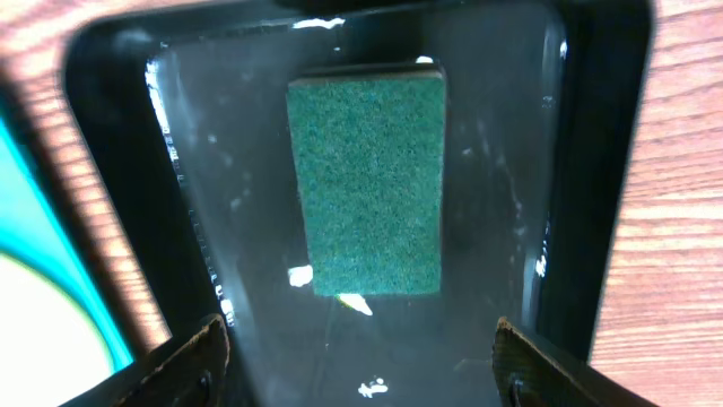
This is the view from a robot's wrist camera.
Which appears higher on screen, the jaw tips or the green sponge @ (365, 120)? the green sponge @ (365, 120)
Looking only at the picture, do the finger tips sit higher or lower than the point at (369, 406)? higher
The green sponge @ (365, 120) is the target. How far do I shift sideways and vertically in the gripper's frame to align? 0.1 in right / 1.7 in up
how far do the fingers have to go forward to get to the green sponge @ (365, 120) around 2.2 in
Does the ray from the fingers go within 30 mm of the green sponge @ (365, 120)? nope
